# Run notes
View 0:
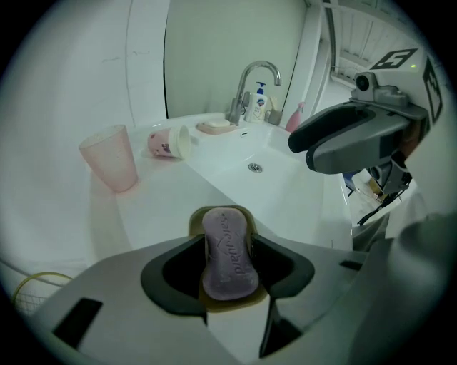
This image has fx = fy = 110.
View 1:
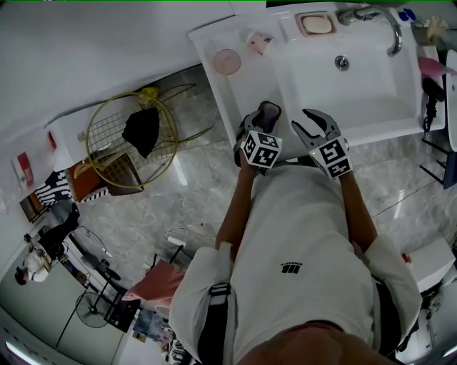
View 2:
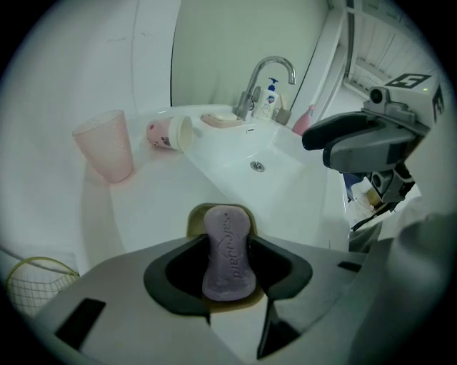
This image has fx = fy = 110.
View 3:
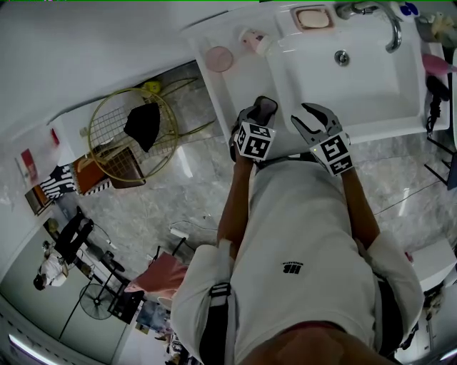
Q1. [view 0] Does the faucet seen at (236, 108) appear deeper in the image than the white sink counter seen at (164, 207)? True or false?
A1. True

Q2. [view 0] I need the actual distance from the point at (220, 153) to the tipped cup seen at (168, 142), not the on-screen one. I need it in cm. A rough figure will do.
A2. 19

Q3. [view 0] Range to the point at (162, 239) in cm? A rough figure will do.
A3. 12

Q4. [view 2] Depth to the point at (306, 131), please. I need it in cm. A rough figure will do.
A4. 10

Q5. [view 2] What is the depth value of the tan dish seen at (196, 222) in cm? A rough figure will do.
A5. 11

